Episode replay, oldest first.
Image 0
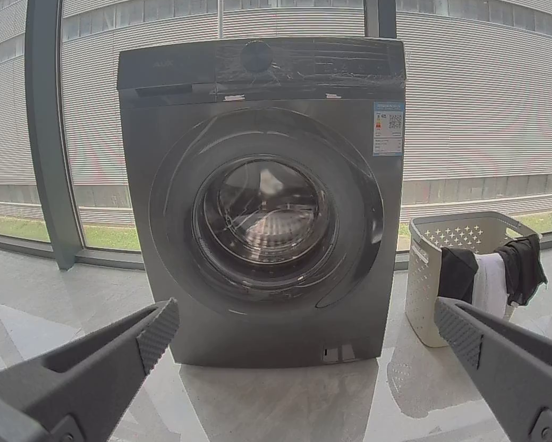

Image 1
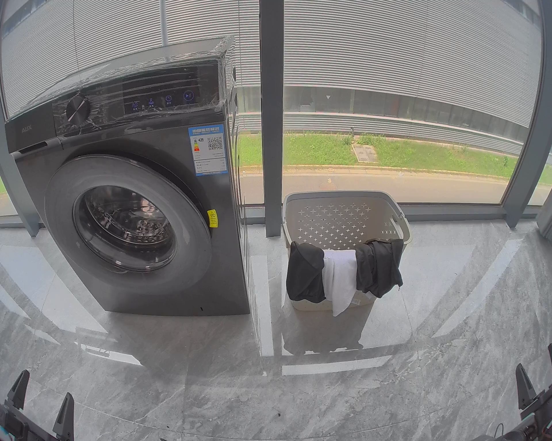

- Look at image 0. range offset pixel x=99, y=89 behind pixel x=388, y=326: 15.4 centimetres
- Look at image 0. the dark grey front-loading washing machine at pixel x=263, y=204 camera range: 61.0 centimetres
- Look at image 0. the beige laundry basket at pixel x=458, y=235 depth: 84.5 centimetres
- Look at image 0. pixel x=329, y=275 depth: 63.1 centimetres
